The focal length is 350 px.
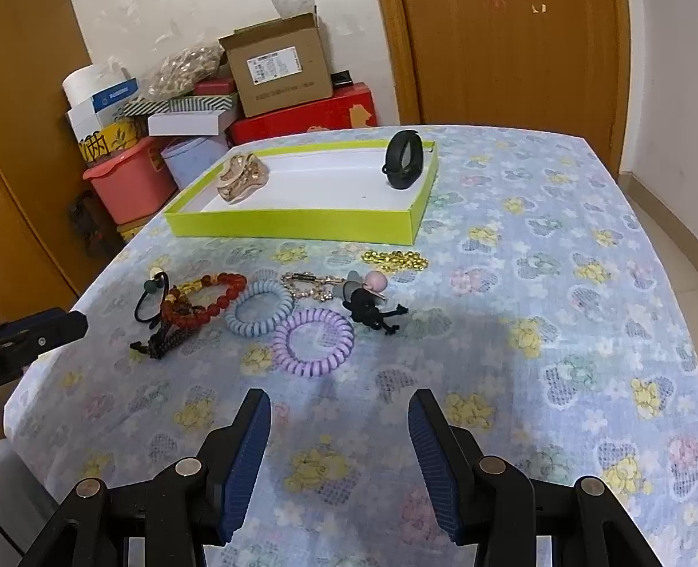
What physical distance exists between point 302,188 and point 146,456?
31.3 cm

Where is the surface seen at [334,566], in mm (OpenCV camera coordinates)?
(-6, 127, 121)

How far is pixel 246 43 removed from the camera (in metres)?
0.716

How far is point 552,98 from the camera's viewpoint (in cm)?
92.7

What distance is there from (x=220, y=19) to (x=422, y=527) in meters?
1.191

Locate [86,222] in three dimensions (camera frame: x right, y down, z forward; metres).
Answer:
(-0.733, -0.186, 0.777)

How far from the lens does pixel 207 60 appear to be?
2.301 ft

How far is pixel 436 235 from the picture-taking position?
0.284 metres

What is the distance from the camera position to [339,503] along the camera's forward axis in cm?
14.5

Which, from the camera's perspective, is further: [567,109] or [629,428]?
[567,109]

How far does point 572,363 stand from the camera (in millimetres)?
174

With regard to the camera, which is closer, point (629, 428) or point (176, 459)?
point (629, 428)

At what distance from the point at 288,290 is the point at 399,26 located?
3.168 feet

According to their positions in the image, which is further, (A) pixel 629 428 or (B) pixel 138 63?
(B) pixel 138 63

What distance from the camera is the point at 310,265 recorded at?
28.2 centimetres

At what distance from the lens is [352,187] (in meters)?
0.368

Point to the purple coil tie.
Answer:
(314, 341)
